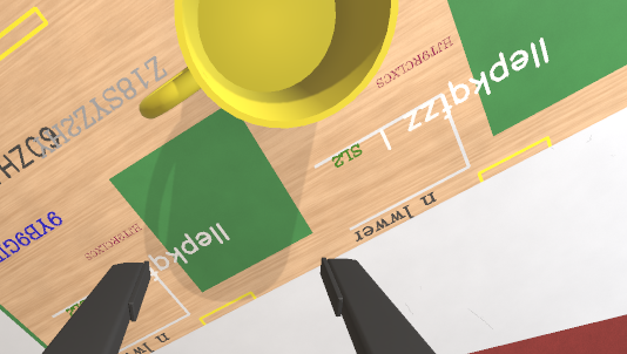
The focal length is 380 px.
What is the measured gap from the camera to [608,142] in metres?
0.311

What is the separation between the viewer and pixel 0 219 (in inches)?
9.15

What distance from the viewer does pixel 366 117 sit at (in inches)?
10.45

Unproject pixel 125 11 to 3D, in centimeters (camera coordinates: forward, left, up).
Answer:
(21.0, 11.0, 9.5)

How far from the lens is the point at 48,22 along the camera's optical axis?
203 millimetres

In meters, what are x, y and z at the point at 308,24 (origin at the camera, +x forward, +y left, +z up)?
(0.233, 0.007, 0.088)

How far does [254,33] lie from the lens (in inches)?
8.96

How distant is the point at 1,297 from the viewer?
252mm

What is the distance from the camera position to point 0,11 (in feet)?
0.639

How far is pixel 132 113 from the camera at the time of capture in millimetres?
230
